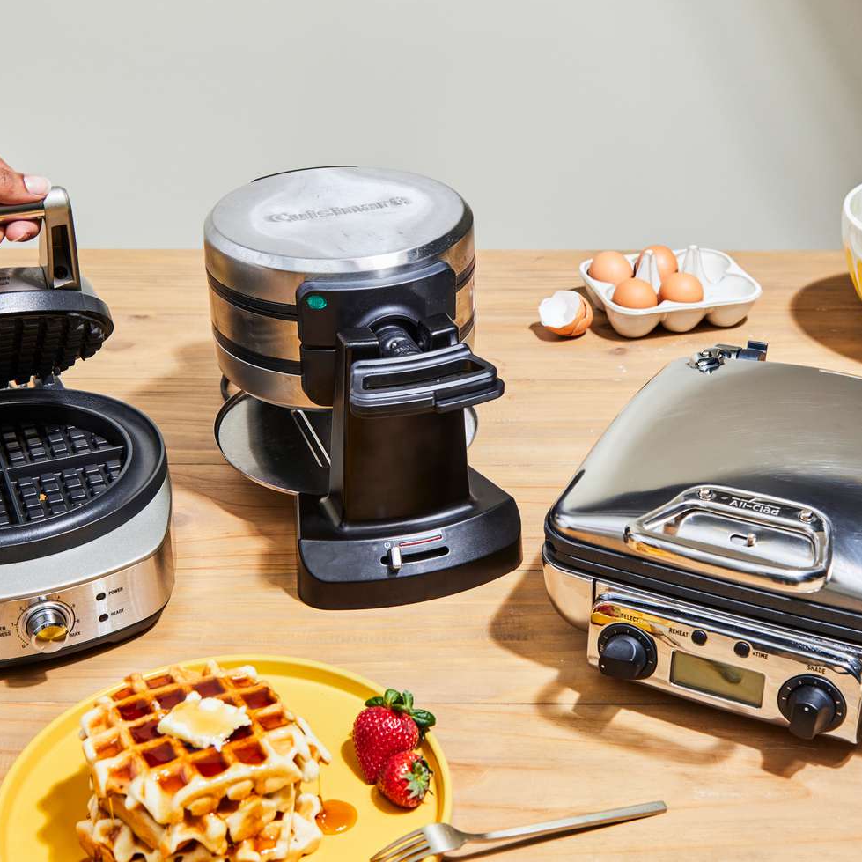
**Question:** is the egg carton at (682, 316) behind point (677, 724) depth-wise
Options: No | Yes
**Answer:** Yes

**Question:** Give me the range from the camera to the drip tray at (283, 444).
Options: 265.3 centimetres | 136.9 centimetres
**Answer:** 136.9 centimetres

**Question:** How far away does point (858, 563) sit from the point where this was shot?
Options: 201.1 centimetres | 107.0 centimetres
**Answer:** 107.0 centimetres

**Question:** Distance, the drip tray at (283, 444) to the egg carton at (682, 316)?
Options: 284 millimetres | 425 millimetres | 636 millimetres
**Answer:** 425 millimetres

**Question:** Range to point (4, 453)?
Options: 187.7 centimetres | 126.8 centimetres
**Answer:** 126.8 centimetres

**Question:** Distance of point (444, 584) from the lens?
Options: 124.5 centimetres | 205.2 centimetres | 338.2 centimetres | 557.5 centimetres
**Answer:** 124.5 centimetres

